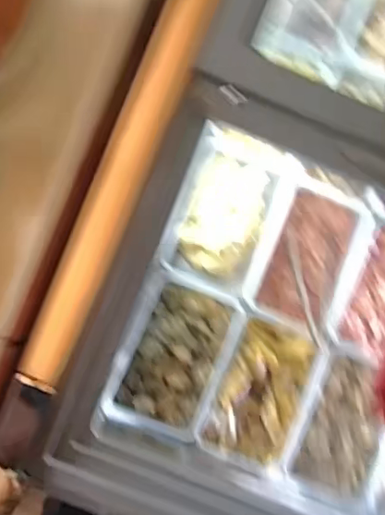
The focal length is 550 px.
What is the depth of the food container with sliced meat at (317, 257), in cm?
76.4
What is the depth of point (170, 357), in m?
0.690
